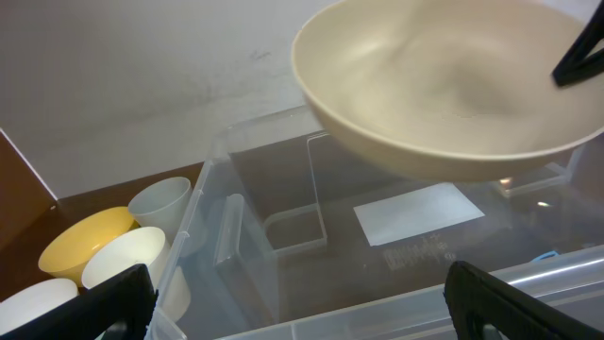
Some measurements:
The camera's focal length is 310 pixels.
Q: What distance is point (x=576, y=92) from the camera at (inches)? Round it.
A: Maybe 8 inches.
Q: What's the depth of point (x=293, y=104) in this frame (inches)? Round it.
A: The camera is 23 inches from point (x=293, y=104).
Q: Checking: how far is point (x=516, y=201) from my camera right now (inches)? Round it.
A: It's about 13 inches away.
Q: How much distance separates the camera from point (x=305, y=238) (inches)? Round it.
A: It's 14 inches away.
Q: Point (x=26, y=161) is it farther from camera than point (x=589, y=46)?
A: Yes.
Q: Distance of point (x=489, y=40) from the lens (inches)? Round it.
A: About 10 inches from the camera.
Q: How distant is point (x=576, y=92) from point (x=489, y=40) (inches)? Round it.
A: Best guess: 3 inches.
